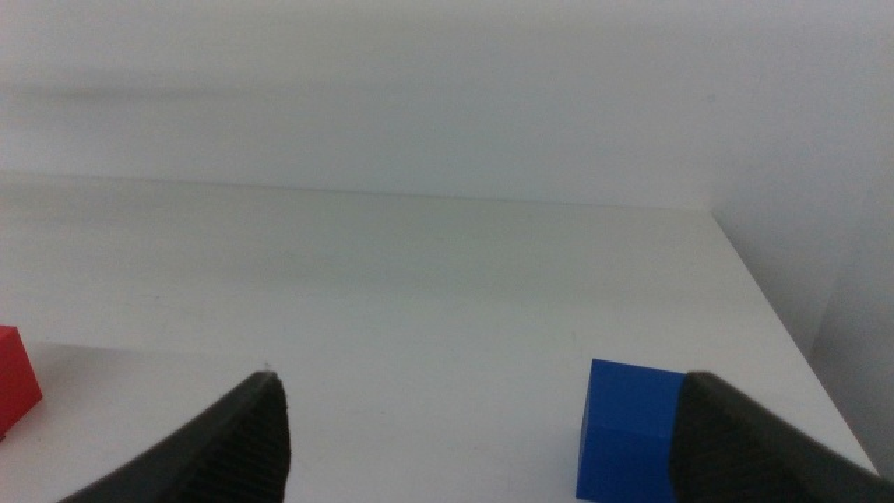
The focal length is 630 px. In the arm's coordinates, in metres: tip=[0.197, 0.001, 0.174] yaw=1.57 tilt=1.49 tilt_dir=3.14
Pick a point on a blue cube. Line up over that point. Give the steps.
Blue cube: at (632, 391)
Spot straight below the gripper: below the image
Error right in the image: about 0.084 m
Error up in the image: about 0.151 m
Image right, in the arm's axes = (cos(yaw), sin(yaw)) = (cos(1.57), sin(1.57)) = (0.001, 1.000)
Image up, in the arm's axes = (-sin(yaw), cos(yaw)) = (-1.000, 0.001)
Move = error right * image right + error up * image up = 0.084 * (0.001, 1.000) + 0.151 * (-1.000, 0.001) = (-0.151, 0.084) m
Goal = tip + move = (0.197, 0.001) + (-0.151, 0.084) = (0.046, 0.085) m
Distance to move = sqrt((-0.151)^2 + 0.084^2) = 0.173 m
Lined up already (within 0.02 m)? 0.173 >= 0.02, so no
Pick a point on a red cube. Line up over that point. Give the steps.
Red cube: at (20, 404)
Spot straight below the gripper: below the image
Error right in the image: about -0.237 m
Error up in the image: about 0.184 m
Image right, in the arm's axes = (cos(yaw), sin(yaw)) = (cos(1.57), sin(1.57)) = (0.001, 1.000)
Image up, in the arm's axes = (-sin(yaw), cos(yaw)) = (-1.000, 0.001)
Move = error right * image right + error up * image up = -0.237 * (0.001, 1.000) + 0.184 * (-1.000, 0.001) = (-0.184, -0.237) m
Goal = tip + move = (0.197, 0.001) + (-0.184, -0.237) = (0.013, -0.236) m
Distance to move = sqrt((-0.184)^2 + (-0.237)^2) = 0.300 m
Lined up already (within 0.02 m)? 0.300 >= 0.02, so no
